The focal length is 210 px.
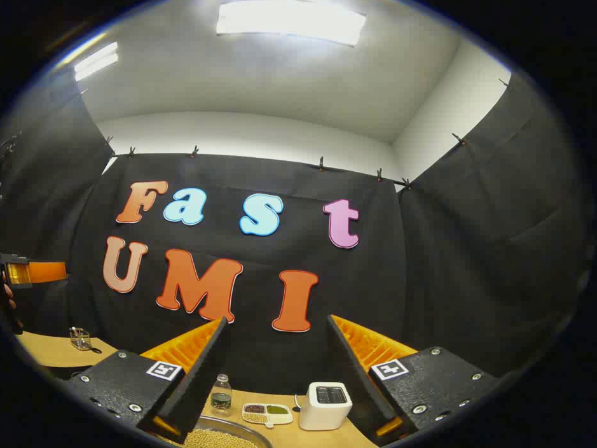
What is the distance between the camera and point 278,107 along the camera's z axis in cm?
225.9

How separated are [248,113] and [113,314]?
9.050 feet

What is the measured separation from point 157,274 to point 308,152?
1.990 m

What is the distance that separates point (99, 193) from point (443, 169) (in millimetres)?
2130

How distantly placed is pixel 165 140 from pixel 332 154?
74.89 inches

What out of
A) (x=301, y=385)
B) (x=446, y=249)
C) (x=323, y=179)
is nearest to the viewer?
(x=301, y=385)

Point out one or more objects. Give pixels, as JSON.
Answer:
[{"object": "white toaster", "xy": [325, 405]}, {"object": "small clear container", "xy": [79, 338]}, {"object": "pot", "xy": [226, 440]}, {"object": "water bottle", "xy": [221, 394]}]

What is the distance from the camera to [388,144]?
2.686m

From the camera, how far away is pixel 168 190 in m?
0.962

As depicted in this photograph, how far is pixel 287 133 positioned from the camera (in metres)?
2.301

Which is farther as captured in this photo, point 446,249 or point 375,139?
point 375,139

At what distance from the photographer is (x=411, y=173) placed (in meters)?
2.122

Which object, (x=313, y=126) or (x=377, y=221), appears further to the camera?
(x=313, y=126)

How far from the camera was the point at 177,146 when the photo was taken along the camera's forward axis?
1.854 metres

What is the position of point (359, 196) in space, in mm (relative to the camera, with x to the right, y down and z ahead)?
(368, -194, 1214)

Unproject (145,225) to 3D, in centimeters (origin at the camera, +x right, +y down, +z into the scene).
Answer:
(-74.7, -1.2, 83.7)

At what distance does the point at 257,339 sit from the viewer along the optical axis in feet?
2.374

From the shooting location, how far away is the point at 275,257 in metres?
0.912
